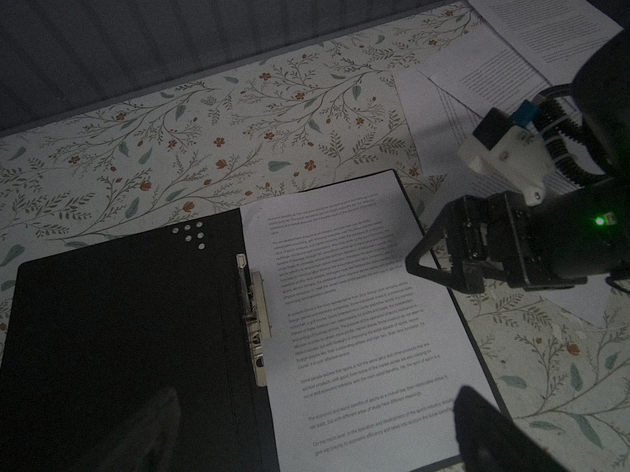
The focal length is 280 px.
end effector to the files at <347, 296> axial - 19 centimetres.
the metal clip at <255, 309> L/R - Left.
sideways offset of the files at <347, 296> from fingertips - 4 centimetres to the right.
